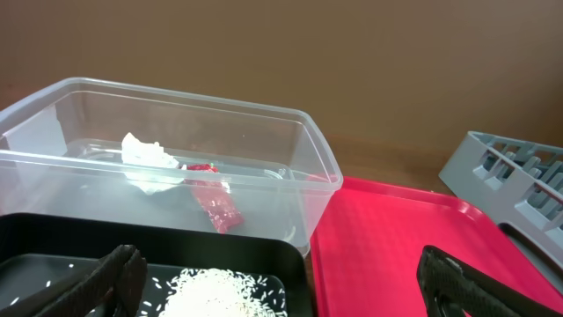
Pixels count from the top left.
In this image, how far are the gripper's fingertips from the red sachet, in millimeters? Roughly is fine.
171 millimetres
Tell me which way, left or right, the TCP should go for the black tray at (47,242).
Left
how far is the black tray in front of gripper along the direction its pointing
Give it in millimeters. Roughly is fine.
118 millimetres
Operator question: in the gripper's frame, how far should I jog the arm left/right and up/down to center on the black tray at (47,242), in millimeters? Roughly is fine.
Left by 205 millimetres; down by 102 millimetres
